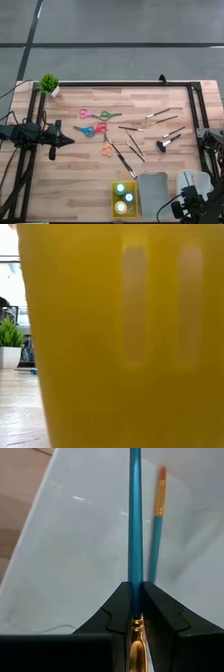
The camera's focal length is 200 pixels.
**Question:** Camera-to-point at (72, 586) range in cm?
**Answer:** 16.1

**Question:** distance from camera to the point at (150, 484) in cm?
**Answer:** 17.7

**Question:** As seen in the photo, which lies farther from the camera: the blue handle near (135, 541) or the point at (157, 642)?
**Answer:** blue handle near (135, 541)

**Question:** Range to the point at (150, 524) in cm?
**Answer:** 17.8

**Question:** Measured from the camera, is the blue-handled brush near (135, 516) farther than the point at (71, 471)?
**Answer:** No.

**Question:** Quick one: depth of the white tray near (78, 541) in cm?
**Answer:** 16.0

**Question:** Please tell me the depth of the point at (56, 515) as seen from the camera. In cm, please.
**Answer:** 15.5

